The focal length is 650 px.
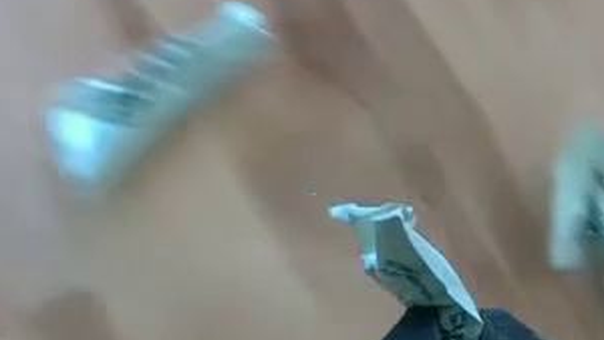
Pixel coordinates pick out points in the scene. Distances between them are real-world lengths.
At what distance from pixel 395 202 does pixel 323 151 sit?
2.2cm

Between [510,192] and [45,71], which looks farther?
[45,71]

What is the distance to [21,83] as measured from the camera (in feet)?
0.580

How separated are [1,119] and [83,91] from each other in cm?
2.2

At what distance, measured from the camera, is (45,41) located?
7.00 inches

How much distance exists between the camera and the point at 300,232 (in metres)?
0.161

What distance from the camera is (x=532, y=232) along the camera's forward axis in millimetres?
153

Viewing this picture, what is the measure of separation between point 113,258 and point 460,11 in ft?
0.343

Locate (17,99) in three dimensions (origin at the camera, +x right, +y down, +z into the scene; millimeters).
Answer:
(-69, -17, 176)

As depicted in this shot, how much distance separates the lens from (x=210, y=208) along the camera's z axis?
16.5 cm

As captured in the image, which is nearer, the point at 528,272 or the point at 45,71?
the point at 528,272

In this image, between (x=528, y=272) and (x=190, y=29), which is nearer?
(x=528, y=272)

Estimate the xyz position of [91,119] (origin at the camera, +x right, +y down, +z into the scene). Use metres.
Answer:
(-0.048, -0.011, 0.164)

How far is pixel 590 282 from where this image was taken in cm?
14.9

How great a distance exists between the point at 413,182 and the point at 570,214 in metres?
0.038

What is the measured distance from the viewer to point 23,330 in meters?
0.167

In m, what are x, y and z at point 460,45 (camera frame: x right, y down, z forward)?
(0.040, -0.031, 0.163)

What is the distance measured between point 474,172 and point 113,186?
88 mm

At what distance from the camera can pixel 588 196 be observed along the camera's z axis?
146 mm

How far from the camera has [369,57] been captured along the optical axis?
0.166 metres
